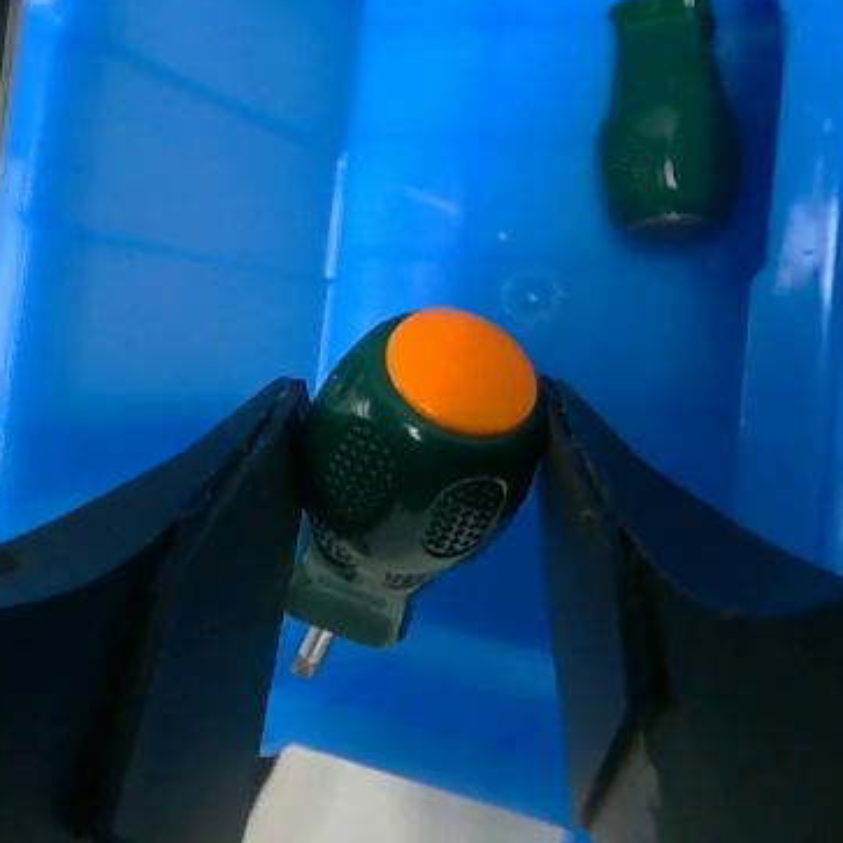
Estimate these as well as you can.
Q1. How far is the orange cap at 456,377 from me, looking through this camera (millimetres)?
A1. I'd estimate 127 mm.

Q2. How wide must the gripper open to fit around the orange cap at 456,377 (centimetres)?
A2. Close to 2.3 cm.

